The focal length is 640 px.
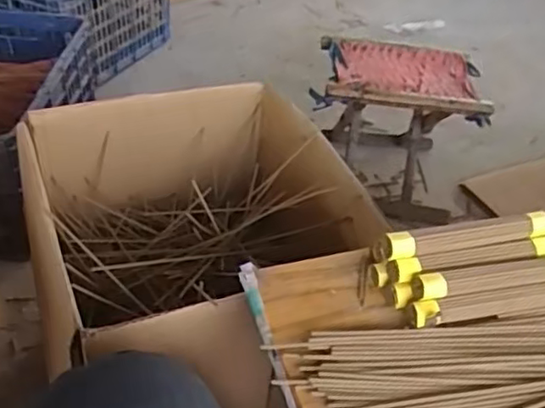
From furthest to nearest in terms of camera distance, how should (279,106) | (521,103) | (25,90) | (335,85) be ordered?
(521,103)
(25,90)
(335,85)
(279,106)

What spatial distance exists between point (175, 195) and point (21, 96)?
1.699 feet

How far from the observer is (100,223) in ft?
2.964

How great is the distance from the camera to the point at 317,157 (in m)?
0.808

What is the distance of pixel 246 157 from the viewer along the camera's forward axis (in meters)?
0.987

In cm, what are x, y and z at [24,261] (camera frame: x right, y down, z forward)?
(-45.1, 10.6, 113.9)

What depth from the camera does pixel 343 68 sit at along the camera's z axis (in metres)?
1.267

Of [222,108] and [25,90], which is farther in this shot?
[25,90]

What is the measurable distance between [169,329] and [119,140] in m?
0.395

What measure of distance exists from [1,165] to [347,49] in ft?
2.300

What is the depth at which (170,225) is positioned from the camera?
86.6 cm

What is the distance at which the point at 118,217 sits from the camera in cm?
89.7

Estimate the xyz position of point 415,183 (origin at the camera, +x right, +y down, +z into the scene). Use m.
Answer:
(0.313, -0.046, 1.410)

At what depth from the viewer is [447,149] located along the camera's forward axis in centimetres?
151.5

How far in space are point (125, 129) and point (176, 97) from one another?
8.6cm

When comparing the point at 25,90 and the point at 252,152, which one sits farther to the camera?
the point at 25,90

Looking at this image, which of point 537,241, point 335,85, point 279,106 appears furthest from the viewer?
point 335,85

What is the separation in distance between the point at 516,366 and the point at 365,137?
3.369ft

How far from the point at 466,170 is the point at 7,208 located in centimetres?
98.7

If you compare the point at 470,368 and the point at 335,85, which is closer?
the point at 470,368

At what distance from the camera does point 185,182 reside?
38.96 inches

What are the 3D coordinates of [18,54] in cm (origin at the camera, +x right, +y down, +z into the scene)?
(-57.2, -33.7, 140.8)

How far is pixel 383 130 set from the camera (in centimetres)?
150.7
